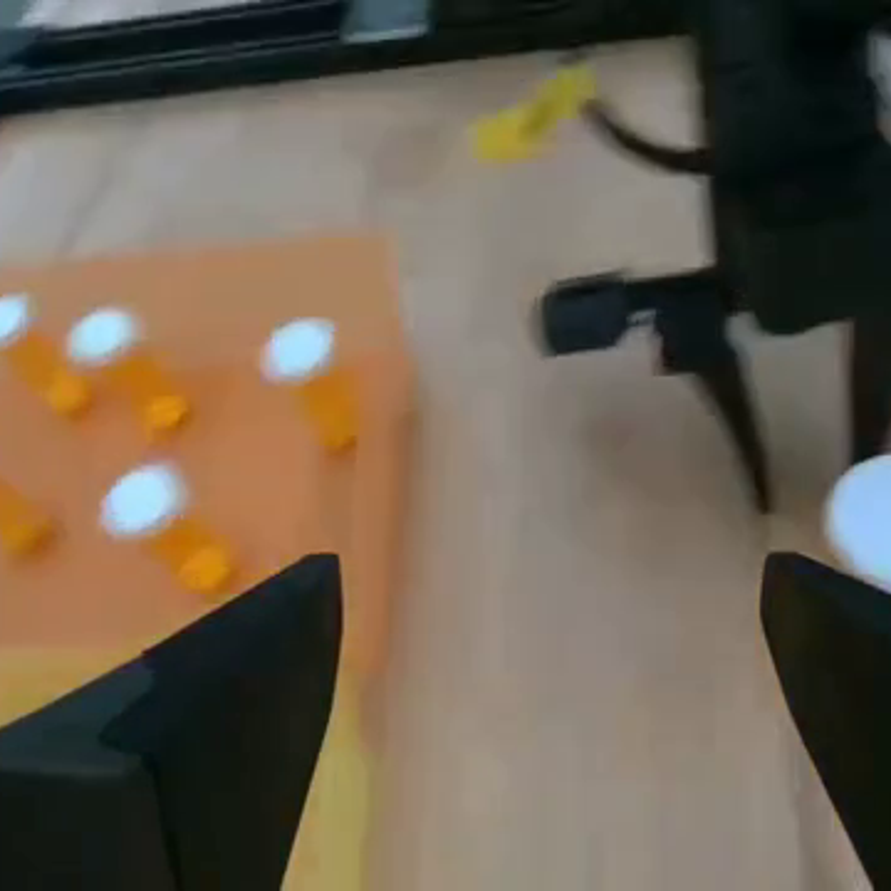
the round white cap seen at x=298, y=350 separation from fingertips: 223 mm
